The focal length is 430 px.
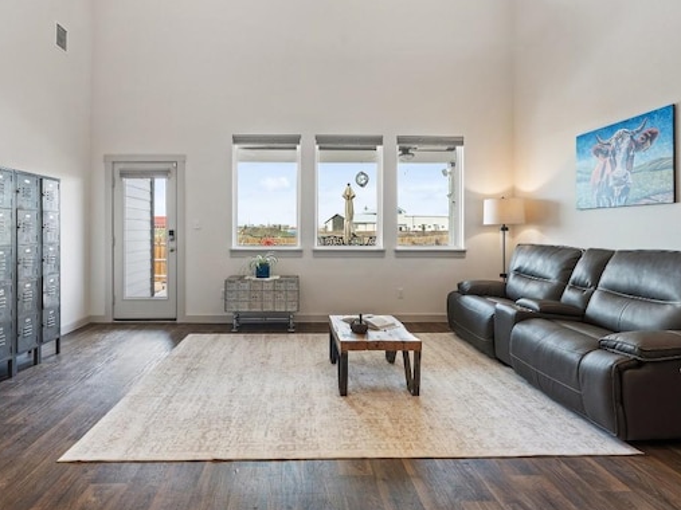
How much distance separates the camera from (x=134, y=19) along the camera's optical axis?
5368 mm

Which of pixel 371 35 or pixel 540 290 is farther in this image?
pixel 371 35

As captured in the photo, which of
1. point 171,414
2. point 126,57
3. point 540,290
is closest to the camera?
point 171,414

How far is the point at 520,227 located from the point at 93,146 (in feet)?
18.6

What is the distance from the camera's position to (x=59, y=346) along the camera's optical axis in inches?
163

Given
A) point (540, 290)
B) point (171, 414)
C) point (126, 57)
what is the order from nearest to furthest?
point (171, 414)
point (540, 290)
point (126, 57)

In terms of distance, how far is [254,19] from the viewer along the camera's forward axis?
5.53 m

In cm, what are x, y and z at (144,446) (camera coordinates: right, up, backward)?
(-107, -104, -231)

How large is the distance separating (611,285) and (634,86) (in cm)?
175

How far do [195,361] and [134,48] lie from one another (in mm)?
4198

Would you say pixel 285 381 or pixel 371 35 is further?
pixel 371 35

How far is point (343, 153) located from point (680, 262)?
382cm

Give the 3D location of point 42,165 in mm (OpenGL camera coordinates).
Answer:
(-3199, 956, -4366)

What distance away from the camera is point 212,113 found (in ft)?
18.1

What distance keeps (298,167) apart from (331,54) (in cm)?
154

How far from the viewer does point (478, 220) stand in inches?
234

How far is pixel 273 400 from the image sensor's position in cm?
302

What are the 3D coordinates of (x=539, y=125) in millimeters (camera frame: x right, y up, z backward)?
(2366, 1563, -5371)

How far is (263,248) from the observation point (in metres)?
5.67

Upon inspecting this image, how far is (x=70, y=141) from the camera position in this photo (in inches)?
194

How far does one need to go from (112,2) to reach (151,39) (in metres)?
0.69

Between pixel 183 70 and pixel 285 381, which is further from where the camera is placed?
pixel 183 70

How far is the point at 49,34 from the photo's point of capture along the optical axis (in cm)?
439
